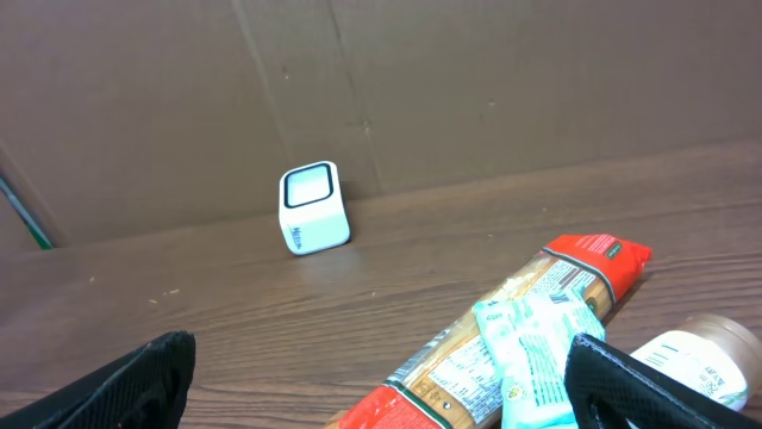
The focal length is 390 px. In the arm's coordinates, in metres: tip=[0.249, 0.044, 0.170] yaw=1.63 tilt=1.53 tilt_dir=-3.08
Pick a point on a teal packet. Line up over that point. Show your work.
Teal packet: pixel (530, 325)
Spot straight below the gripper: below the image
Gap right in the image ≈ 0.072 m
Gap up in the image ≈ 0.126 m
Image right, in the arm's axes = (cos(yaw), sin(yaw)) = (cos(1.63), sin(1.63)) = (-0.059, 0.998)
Image up, in the arm's axes = (-sin(yaw), cos(yaw)) = (-0.998, -0.059)
Move = gap right × image right + gap up × image up = 0.072 × (-0.059, 0.998) + 0.126 × (-0.998, -0.059) = (-0.130, 0.064) m
Goal = tip + move = (0.249, 0.044) + (-0.130, 0.064) = (0.119, 0.108) m
Distance to move = √((-0.130)² + 0.064²) = 0.145 m
Lined up already (within 0.02 m)? 0.145 ≥ 0.02, so no
